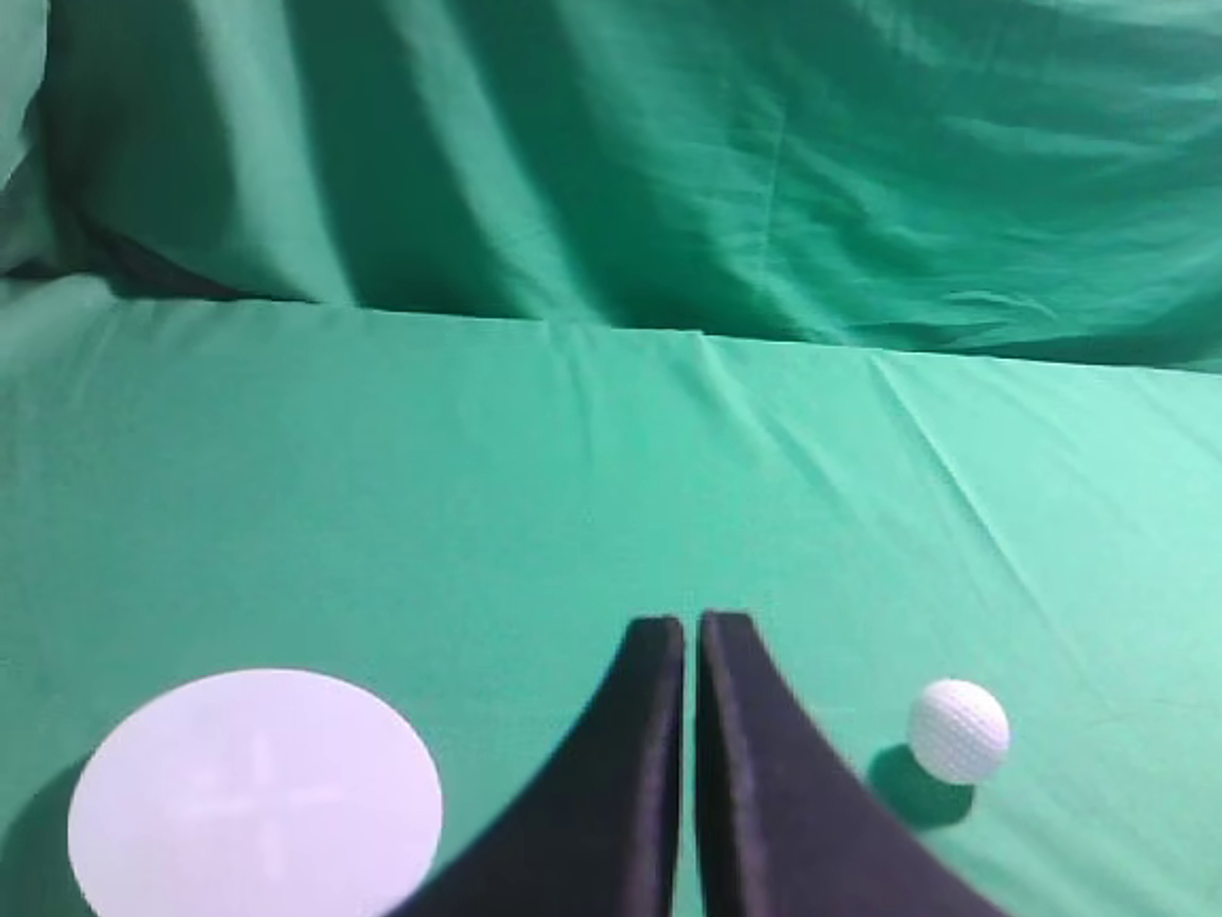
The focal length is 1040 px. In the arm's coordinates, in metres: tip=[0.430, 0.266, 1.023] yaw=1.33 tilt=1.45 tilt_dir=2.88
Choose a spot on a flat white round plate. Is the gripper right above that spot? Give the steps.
Flat white round plate: at (257, 811)
Where the gripper would land: below the image
Error right in the image ≈ -0.110 m
Error up in the image ≈ 0.159 m
Image right, in the arm's axes = (cos(yaw), sin(yaw)) = (cos(1.33), sin(1.33)) = (0.238, 0.971)
Image up, in the arm's axes = (-sin(yaw), cos(yaw)) = (-0.971, 0.238)
Move = error right × image right + error up × image up = -0.110 × (0.238, 0.971) + 0.159 × (-0.971, 0.238) = (-0.181, -0.069) m
New position = tip + move = (0.430, 0.266) + (-0.181, -0.069) = (0.249, 0.197) m
Distance to move = √((-0.181)² + (-0.069)²) = 0.194 m
Lined up (within 0.02 m)? 0.194 ≥ 0.02, so no
